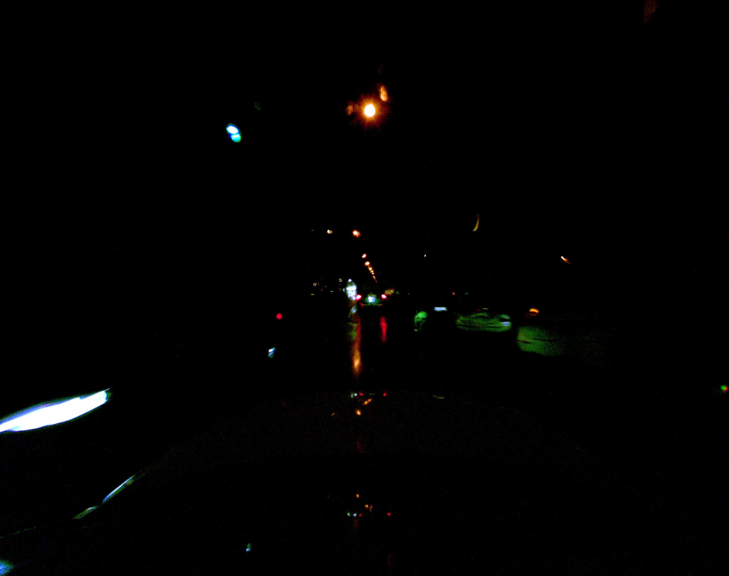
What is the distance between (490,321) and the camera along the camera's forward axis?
6608mm

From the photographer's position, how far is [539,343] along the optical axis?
4.36 metres

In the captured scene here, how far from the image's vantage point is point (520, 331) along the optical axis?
467 cm

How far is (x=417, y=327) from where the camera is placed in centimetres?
893

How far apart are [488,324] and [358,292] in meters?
11.3

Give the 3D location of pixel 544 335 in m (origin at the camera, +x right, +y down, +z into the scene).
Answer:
(2.77, 0.77, 4.32)

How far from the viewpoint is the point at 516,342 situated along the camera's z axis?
464 cm

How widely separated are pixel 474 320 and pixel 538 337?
2591mm

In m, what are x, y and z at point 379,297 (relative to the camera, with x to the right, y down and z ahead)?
(0.62, 0.69, 17.22)

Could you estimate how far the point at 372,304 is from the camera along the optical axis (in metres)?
17.2

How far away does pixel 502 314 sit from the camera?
6.44 m

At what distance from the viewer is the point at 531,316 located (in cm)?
451

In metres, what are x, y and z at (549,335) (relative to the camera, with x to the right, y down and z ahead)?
(2.83, 0.75, 4.29)

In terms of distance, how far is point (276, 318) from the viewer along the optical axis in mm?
6191

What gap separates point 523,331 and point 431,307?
5305 mm
